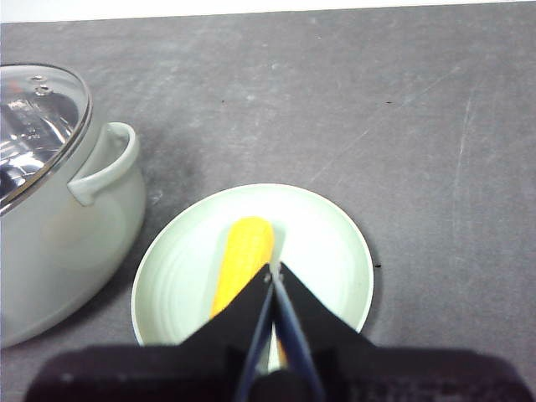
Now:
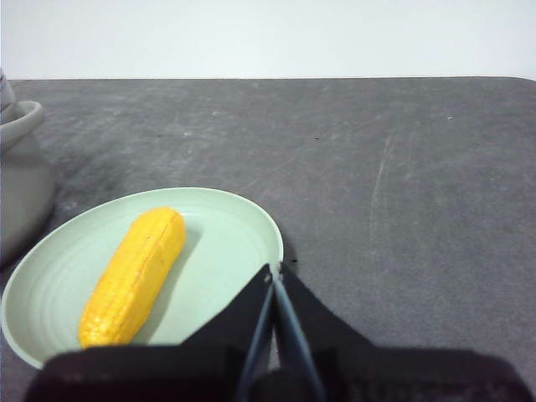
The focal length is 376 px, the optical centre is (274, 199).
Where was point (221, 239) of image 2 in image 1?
[306, 240]
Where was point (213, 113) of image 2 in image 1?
[273, 66]
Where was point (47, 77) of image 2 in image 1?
[92, 17]
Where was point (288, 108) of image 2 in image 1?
[353, 57]
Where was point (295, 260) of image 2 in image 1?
[379, 266]
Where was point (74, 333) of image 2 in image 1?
hidden
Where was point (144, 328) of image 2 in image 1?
hidden
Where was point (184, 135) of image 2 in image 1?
[248, 99]
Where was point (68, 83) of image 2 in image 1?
[115, 25]
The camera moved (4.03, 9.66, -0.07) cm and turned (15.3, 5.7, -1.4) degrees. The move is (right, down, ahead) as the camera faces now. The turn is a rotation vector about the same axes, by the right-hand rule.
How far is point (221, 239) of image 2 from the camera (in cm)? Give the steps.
In image 1: (306, 240)
Lens distortion: small
Corrected for the turn = (306, 240) rotated by (-15.3, -5.7, 1.4) degrees = (267, 347)
Parallax in y = 347 − 239 = 108 px
Pixels from centre = 347 − 199 = 148 px
Depth = (focal length × move down − pixels from centre × move ahead) ÷ parallax = (376 × 9.66 − 148 × (-0.07)) ÷ 108 = (3632.16 − (-10.36)) ÷ 108 = 3642.52 ÷ 108 = 33.7 cm
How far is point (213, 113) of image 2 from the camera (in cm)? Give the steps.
In image 1: (273, 66)
Lens distortion: small
Corrected for the turn = (273, 66) rotated by (-15.3, -5.7, 1.4) degrees = (238, 171)
Parallax in y = 171 − 113 = 58 px
Pixels from centre = 171 − 199 = -28 px
Depth = (focal length × move down − pixels from centre × move ahead) ÷ parallax = (376 × 9.66 − (-28) × (-0.07)) ÷ 58 = (3632.16 − 1.96) ÷ 58 = 3630.2 ÷ 58 = 62.6 cm
